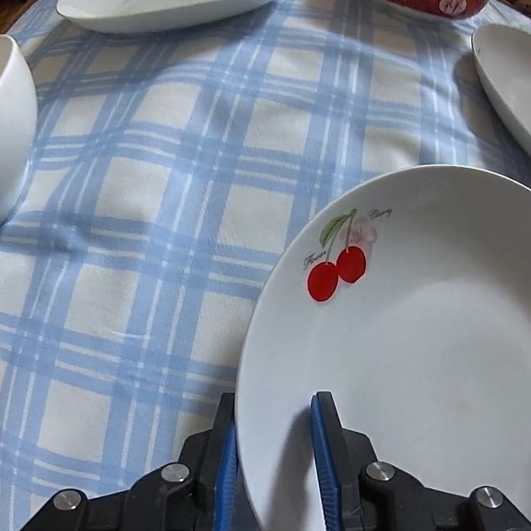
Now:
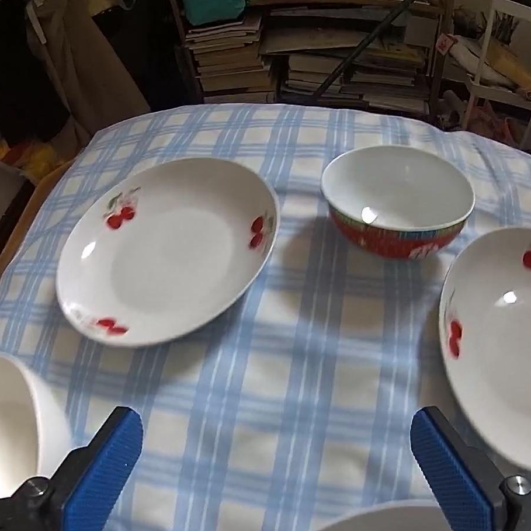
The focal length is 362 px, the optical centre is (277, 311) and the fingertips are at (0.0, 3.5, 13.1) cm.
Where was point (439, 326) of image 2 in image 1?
[476, 62]
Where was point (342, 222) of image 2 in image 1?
out of view
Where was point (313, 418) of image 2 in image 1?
[350, 103]
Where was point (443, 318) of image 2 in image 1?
[478, 58]
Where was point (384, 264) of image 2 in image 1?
[407, 24]
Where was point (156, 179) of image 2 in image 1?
out of view
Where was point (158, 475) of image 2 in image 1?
[149, 149]
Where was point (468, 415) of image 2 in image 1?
[522, 129]
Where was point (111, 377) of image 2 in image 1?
[100, 76]
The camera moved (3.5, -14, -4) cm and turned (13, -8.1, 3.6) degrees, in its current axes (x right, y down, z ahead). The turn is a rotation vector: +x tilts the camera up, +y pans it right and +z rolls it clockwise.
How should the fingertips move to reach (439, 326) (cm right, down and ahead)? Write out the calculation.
Match in image 1: (476, 62)
Lens distortion: too large to triangulate
Estimated depth: about 21.4 cm
Right of the camera: about 10.3 cm
Down from the camera: about 1.0 cm
From the fingertips = (right, down, depth) - fingertips = (10.3, 1.0, 21.4) - (0.0, 3.5, 13.1) = (10.3, -2.5, 8.3) cm
If I closed now, would that point be between the fingertips? no
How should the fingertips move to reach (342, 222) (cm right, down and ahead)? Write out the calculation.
Match in image 1: out of view, so can't triangulate
Estimated depth: about 23.2 cm
Right of the camera: about 4.3 cm
Down from the camera: about -5.8 cm
From the fingertips = (right, down, depth) - fingertips = (4.3, -5.8, 23.2) - (0.0, 3.5, 13.1) = (4.3, -9.3, 10.1) cm
If I closed now, would that point be between the fingertips? no
